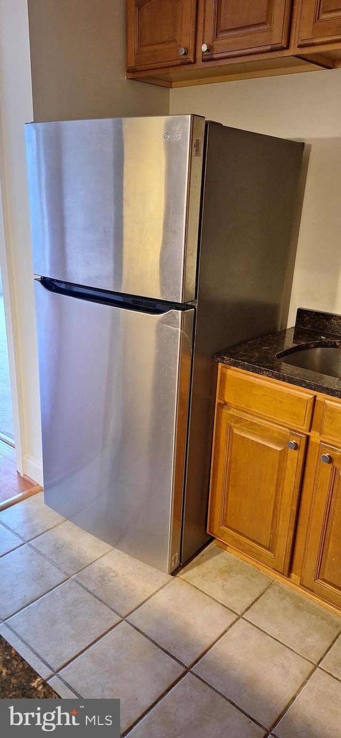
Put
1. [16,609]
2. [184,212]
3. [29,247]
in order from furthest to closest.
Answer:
[29,247] > [16,609] > [184,212]

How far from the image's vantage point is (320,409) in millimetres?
1617

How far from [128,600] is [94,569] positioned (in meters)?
0.21

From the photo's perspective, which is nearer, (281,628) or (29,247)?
(281,628)

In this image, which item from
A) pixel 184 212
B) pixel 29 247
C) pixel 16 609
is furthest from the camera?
pixel 29 247

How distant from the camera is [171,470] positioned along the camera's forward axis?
1812 millimetres

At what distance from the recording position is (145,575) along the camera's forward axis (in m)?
1.98

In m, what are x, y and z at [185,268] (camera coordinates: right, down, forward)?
(0.05, -0.30, 1.58)

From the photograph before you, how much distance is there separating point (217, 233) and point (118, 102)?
3.08 feet

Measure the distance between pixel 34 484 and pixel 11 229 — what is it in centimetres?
117

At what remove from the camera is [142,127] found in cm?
153

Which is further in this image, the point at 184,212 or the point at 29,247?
the point at 29,247

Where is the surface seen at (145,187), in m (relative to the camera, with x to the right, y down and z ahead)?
(-0.07, -0.54, 1.58)

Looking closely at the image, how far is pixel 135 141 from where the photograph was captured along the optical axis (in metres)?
1.56

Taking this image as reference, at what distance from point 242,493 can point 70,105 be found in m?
1.59

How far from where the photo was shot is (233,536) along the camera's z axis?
78.7 inches

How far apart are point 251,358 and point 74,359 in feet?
2.14

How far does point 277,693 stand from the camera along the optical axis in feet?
5.08

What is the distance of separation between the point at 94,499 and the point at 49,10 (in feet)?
5.92

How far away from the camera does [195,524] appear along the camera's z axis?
79.8 inches

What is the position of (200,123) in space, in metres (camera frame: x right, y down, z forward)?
(0.08, -0.68, 1.47)

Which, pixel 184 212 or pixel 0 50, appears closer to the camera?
pixel 184 212

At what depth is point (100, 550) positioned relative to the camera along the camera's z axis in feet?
6.92
